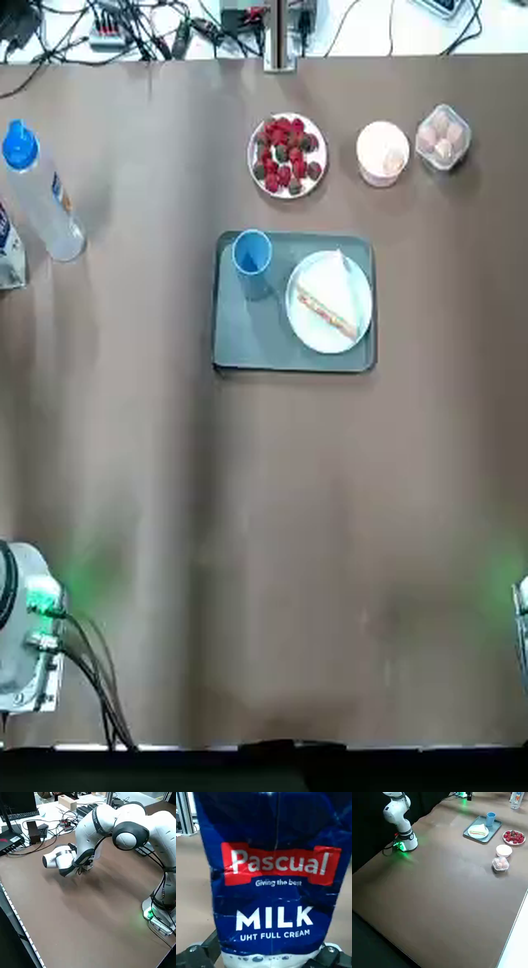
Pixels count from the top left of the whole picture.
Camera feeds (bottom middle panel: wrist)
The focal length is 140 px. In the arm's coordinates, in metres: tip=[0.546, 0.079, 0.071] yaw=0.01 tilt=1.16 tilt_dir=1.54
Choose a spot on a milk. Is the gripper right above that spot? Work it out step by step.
Milk: pixel (274, 894)
Going straight down, the gripper lands at: (265, 964)
Gap right in the picture ≈ 0.003 m
Gap up in the picture ≈ -0.052 m (measured parallel to the ground, though from here the point appears above the landing spot)
Picture right, in the arm's axes = (cos(yaw), sin(yaw)) = (cos(0.01), sin(0.01)) = (1.000, 0.010)
Picture up, in the arm's axes = (-sin(yaw), cos(yaw)) = (-0.010, 1.000)
Move = gap right * picture right + gap up * picture up = 0.003 * (1.000, 0.010) + (-0.052) * (-0.010, 1.000) = (0.004, -0.052) m
New position = tip + move = (0.546, 0.079) + (0.004, -0.052) = (0.550, 0.027) m
Distance to move = sqrt(0.004^2 + (-0.052)^2) = 0.052 m
Lined up (within 0.02 m)? 0.052 >= 0.02, so no
